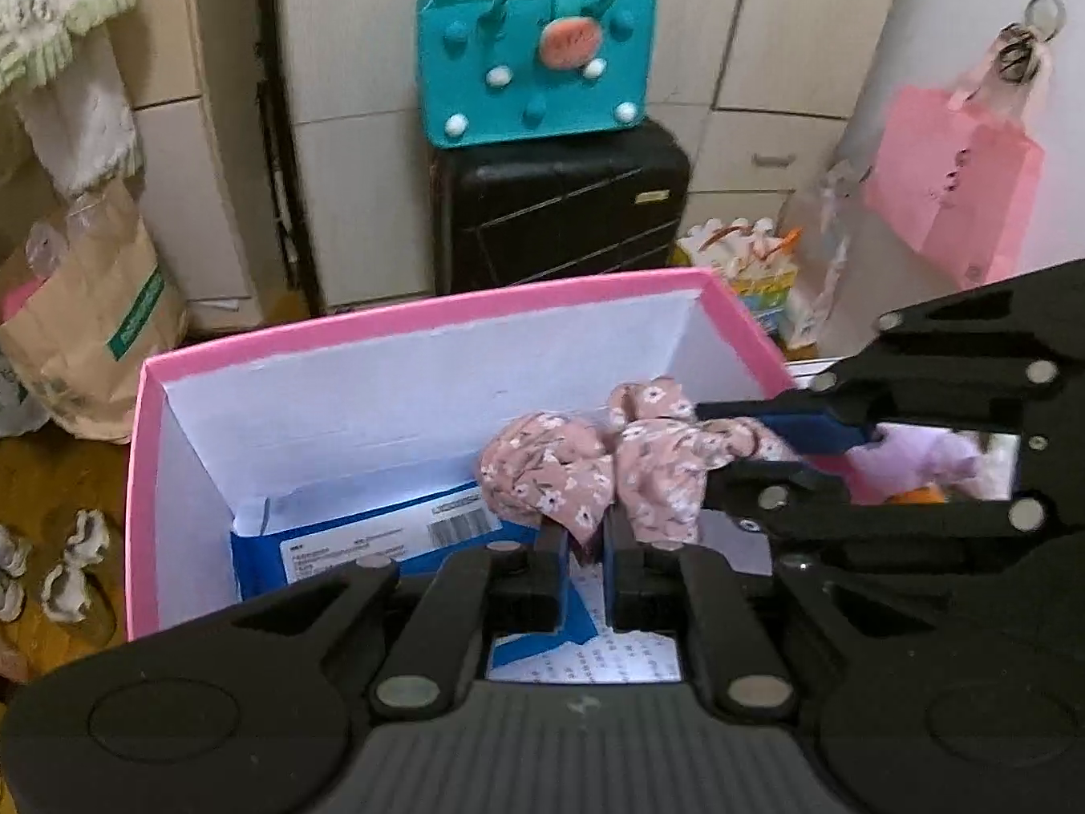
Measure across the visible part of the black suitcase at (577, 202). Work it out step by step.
Real size ~ 35.8 cm
Edge pixels: (433, 221), (686, 189)
Size in pixels = sqrt((686 - 433)**2 + (221 - 189)**2) = 255 px
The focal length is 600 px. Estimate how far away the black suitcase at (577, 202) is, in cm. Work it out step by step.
Depth = focal length * real size / size in pixels = 600 * 35.8 / 255 = 84.2 cm
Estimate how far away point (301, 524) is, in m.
0.227
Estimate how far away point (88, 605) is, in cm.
67.9
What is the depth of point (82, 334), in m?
0.635
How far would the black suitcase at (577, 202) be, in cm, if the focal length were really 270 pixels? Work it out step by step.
Depth = focal length * real size / size in pixels = 270 * 35.8 / 255 = 37.9 cm
